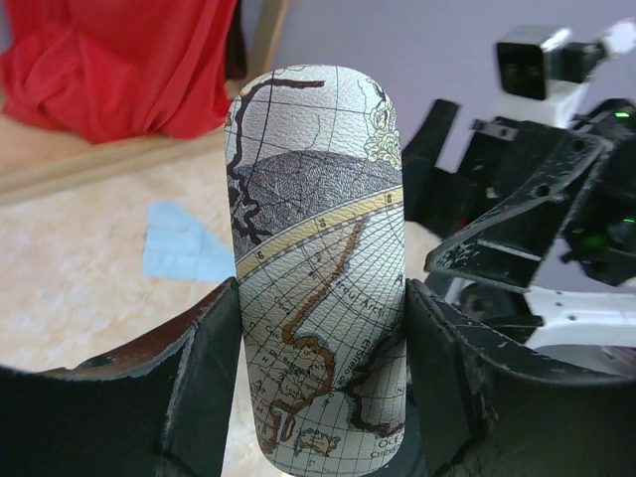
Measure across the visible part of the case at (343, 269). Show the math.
Actual span ~ 5.6 cm
Endpoints: (236, 275), (404, 267)
Span in the image = sqrt((404 - 236)**2 + (275 - 267)**2) = 168 px
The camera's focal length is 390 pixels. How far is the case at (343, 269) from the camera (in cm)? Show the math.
Depth = focal length * actual span / span in the image = 390 * 5.6 / 168 = 13.0 cm
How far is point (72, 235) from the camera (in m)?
0.459
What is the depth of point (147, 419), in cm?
6.7
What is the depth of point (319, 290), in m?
0.125
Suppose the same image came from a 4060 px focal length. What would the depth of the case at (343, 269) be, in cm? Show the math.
Depth = focal length * actual span / span in the image = 4060 * 5.6 / 168 = 135.3 cm
